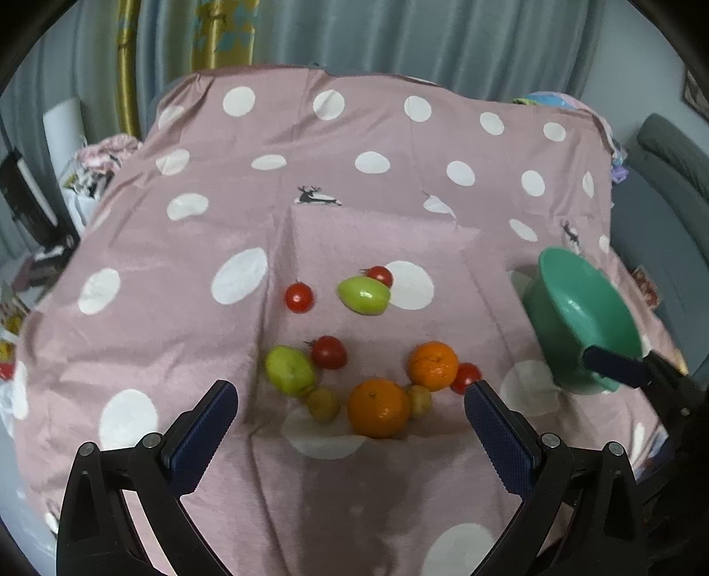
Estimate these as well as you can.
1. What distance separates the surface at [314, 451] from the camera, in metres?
The surface at [314, 451] sits about 0.159 m away.
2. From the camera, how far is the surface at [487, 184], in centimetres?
51.6 cm, roughly.
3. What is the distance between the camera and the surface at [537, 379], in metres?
It's about 0.214 m away.
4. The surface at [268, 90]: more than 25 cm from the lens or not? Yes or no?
yes
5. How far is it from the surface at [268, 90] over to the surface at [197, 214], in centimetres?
Roughly 32.5 cm.
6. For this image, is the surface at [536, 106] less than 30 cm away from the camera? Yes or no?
no
